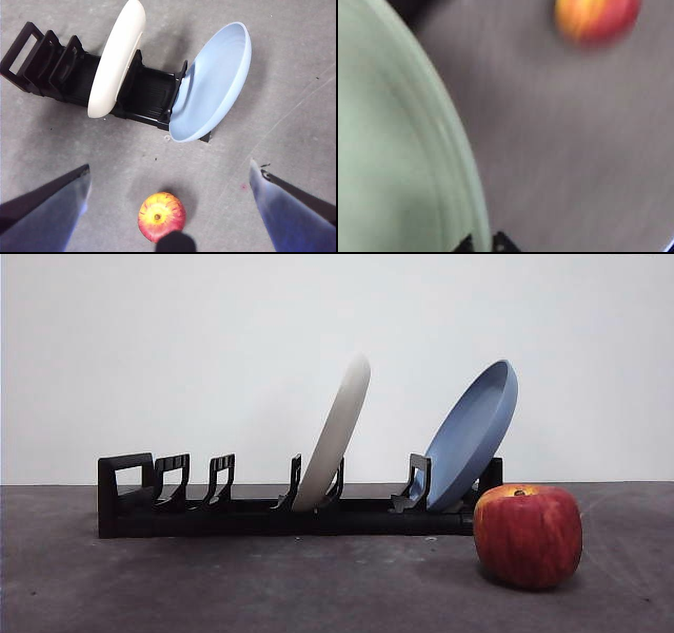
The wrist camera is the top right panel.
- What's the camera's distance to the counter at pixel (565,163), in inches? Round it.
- ~17 inches
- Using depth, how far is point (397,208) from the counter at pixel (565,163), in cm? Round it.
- ~30 centimeters
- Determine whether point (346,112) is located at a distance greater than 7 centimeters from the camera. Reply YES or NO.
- YES
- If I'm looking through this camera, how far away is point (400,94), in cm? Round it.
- ~14 centimeters
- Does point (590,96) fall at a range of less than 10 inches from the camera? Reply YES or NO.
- NO
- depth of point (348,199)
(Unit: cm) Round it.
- ~17 centimeters
